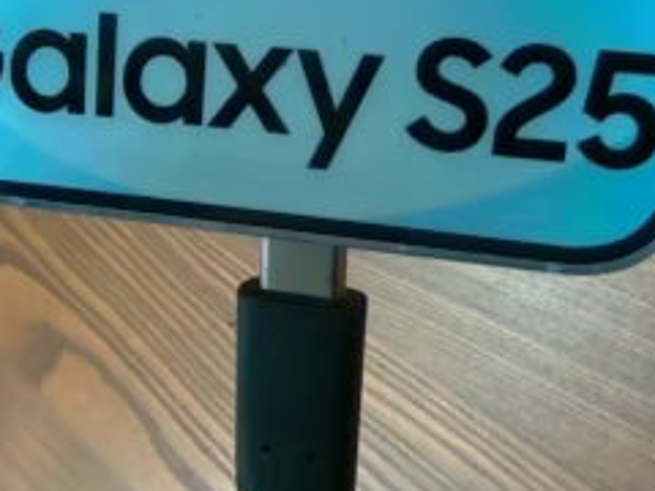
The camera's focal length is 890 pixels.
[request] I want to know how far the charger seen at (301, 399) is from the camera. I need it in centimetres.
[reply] Around 8.9 cm.
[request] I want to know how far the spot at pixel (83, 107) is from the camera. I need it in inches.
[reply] 2.8 in or so.
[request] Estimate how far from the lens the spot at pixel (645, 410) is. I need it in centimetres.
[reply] Depth: 35.6 cm.
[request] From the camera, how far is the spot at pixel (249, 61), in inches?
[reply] It's about 2.7 in away.
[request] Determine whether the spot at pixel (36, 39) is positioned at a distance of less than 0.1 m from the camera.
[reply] Yes
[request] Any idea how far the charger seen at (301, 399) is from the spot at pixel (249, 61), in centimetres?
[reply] Around 3.6 cm.
